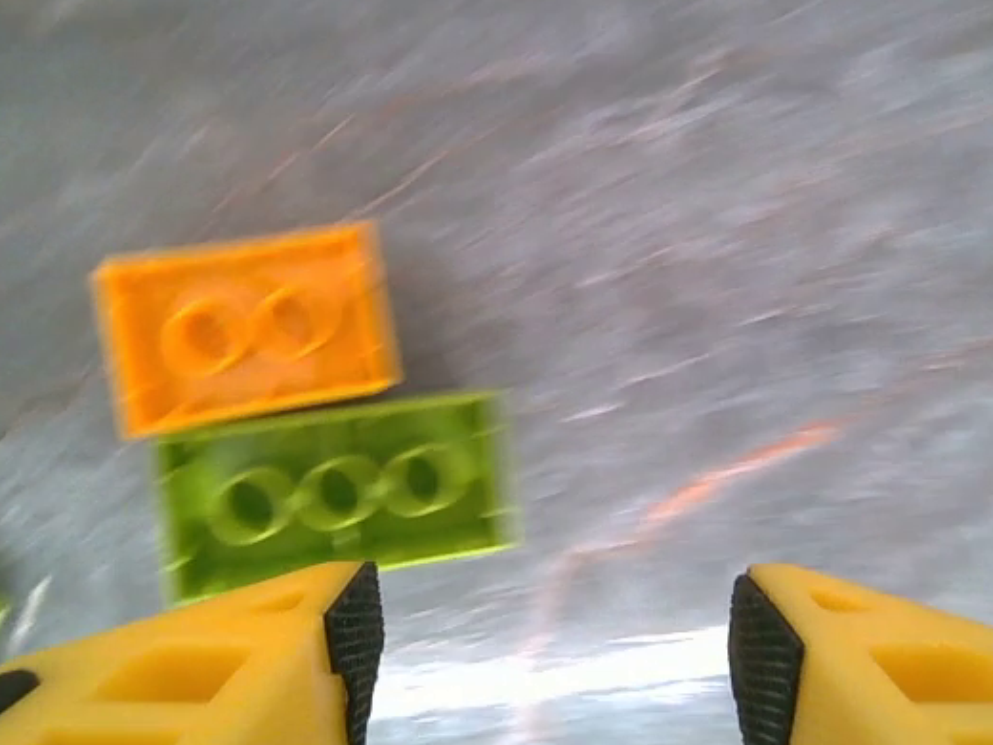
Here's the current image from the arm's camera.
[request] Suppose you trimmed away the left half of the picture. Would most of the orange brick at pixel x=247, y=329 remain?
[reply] no
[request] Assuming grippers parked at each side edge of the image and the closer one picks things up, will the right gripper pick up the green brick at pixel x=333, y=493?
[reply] no
